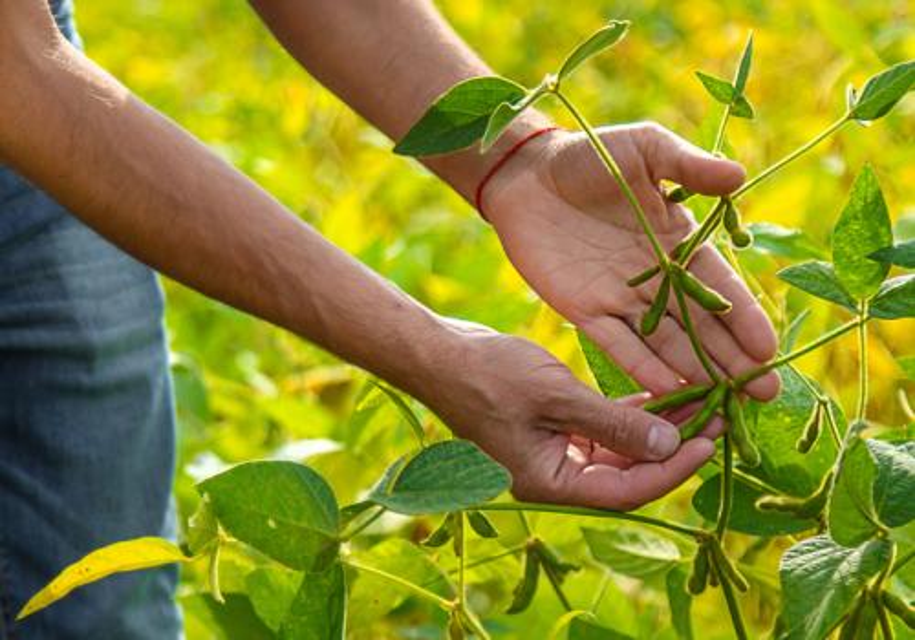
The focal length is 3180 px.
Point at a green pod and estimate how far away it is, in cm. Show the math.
Position in the image: (742, 432)
Edges: (729, 394), (753, 467)
Apparent span = √((753 − 729)² + (467 − 394)²) = 77 px
True span ≈ 4.0 cm
Distance = focal length × true span ÷ apparent span = 3180 × 4.0 ÷ 77 = 165.2 cm
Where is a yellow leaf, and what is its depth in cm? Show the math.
Position in the image: (105, 567)
Edges: (17, 617), (171, 544)
Apparent span = √((171 − 17)² + (617 − 544)²) = 170 px
True span ≈ 8.9 cm
Distance = focal length × true span ÷ apparent span = 3180 × 8.9 ÷ 170 = 166.5 cm
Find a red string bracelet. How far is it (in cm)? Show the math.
Position in the image: (502, 163)
Edges: (474, 203), (544, 127)
Apparent span = √((544 − 474)² + (203 − 127)²) = 103 px
True span ≈ 6.5 cm
Distance = focal length × true span ÷ apparent span = 3180 × 6.5 ÷ 103 = 200.7 cm
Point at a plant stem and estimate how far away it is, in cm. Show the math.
Position in the image: (593, 514)
Edges: (474, 507), (707, 533)
Apparent span = √((707 − 474)² + (533 − 507)²) = 234 px
True span ≈ 12.3 cm
Distance = focal length × true span ÷ apparent span = 3180 × 12.3 ÷ 234 = 167.2 cm
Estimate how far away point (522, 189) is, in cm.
193.2
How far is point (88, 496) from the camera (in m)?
2.159
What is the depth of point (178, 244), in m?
1.773
